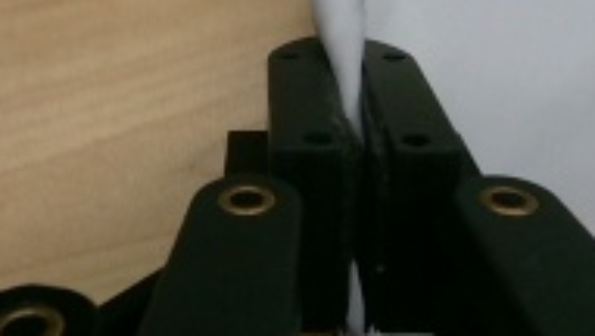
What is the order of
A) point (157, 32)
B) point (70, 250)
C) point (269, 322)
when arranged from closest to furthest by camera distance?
1. point (269, 322)
2. point (70, 250)
3. point (157, 32)

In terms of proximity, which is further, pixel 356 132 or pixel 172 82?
pixel 172 82

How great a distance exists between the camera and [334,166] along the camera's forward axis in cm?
8.2

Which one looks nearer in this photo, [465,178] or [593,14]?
[465,178]

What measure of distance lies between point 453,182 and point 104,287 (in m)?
0.069

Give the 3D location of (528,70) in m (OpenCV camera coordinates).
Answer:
(0.050, -0.022, 0.147)

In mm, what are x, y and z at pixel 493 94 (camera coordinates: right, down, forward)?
(42, -16, 144)

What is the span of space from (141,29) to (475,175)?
0.088m

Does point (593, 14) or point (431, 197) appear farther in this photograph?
point (593, 14)

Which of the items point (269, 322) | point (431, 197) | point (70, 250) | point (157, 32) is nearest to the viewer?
point (269, 322)

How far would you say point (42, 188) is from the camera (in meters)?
0.129

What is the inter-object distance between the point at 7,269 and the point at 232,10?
70mm

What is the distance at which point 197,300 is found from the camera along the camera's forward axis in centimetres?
6.2

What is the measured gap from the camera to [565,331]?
0.193 feet

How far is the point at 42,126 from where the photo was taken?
13.4 cm

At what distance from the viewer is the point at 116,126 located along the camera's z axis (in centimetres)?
13.5

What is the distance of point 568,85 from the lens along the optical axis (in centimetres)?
14.6

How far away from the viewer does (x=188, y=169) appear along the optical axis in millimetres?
132

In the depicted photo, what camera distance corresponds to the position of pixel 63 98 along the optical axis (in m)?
0.137

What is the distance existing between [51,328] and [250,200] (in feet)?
0.084

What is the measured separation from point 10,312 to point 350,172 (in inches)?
1.68

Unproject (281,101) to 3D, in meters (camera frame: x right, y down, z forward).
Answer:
(-0.002, -0.009, 0.094)

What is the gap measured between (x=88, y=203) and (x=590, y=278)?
9.2 cm
